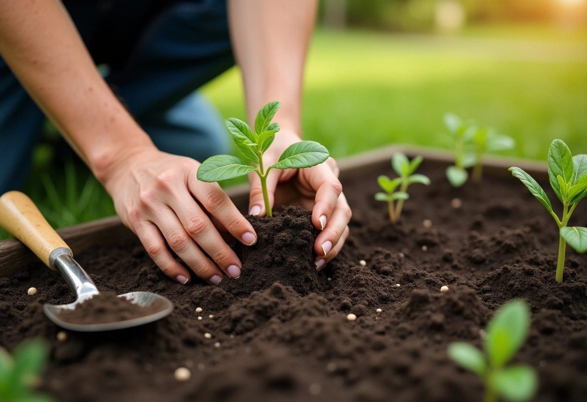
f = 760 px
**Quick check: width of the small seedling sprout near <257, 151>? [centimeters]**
~12.0 cm

